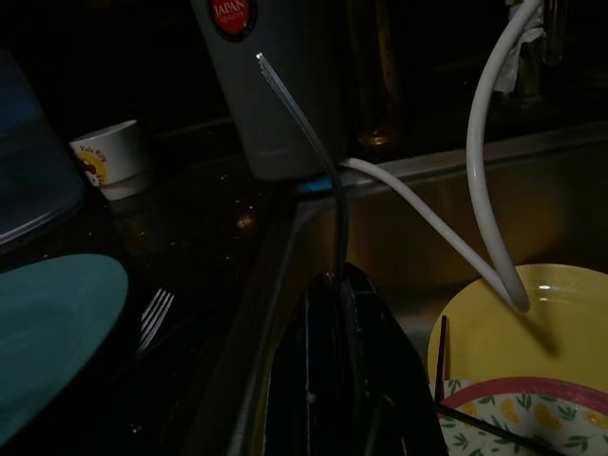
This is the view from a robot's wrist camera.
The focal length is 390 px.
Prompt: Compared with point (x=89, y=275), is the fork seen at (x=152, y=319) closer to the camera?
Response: yes

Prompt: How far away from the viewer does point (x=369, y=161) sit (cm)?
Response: 39.2 centimetres

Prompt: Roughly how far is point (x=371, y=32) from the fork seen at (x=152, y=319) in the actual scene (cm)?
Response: 31.1 centimetres

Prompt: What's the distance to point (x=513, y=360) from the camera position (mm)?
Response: 342 millimetres

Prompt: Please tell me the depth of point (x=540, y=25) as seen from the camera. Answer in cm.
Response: 33.2 centimetres

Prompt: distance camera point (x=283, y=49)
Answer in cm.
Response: 32.3 centimetres

